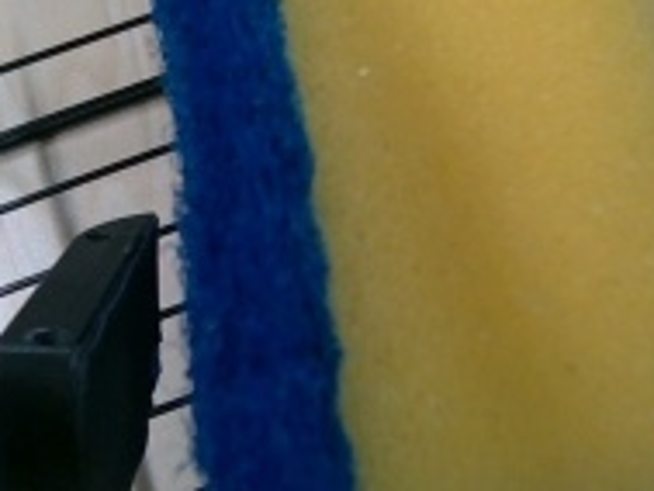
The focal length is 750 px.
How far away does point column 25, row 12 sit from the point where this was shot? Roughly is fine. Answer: 22 centimetres
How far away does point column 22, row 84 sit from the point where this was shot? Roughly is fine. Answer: 21 centimetres
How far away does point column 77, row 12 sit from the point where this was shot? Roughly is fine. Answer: 22 centimetres
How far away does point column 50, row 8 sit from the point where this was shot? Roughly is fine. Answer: 22 centimetres
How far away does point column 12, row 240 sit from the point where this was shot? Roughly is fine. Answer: 19 centimetres
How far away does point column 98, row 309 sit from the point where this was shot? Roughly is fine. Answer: 8 centimetres
